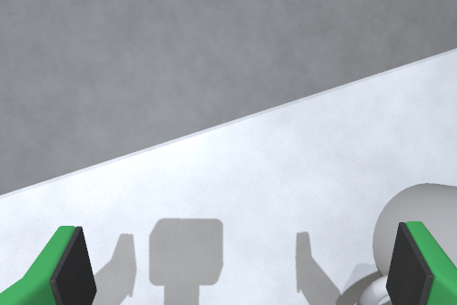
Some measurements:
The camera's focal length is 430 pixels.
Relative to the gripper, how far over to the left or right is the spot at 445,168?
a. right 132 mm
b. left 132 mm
a
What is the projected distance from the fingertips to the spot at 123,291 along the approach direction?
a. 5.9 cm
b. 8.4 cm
b
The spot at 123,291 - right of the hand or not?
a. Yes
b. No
b
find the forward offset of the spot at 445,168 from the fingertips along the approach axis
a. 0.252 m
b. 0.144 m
b
